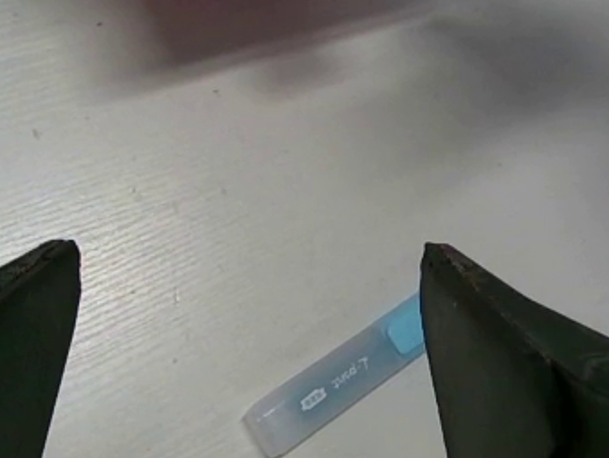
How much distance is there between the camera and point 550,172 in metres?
0.412

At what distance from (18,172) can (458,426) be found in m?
0.247

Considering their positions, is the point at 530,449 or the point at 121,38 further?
the point at 121,38

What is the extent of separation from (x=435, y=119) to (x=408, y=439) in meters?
0.171

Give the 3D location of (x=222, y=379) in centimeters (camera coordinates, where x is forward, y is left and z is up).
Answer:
(31.1, 3.6, -6.5)

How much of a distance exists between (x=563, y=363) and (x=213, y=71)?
0.981 feet

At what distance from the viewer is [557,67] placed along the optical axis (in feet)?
1.455

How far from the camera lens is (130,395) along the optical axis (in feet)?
0.968

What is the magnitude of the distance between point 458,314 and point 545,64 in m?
0.364

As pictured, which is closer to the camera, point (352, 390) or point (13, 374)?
point (13, 374)

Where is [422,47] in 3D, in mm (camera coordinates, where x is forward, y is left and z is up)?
(411, -69, 106)

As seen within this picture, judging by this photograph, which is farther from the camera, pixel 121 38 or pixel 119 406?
pixel 121 38

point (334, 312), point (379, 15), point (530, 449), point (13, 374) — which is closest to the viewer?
point (530, 449)

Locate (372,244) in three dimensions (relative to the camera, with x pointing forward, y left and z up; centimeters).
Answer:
(35.8, -3.3, -0.7)

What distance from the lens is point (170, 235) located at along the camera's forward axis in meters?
0.323

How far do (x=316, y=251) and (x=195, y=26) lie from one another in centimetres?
13.3

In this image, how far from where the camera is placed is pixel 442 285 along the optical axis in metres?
0.131

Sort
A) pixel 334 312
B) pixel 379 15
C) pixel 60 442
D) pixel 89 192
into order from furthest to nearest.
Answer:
pixel 379 15 → pixel 334 312 → pixel 89 192 → pixel 60 442

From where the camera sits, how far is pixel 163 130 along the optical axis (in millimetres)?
338

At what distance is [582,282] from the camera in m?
0.395

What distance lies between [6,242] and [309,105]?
0.165m

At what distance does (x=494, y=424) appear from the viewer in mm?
102

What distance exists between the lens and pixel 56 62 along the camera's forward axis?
1.081ft
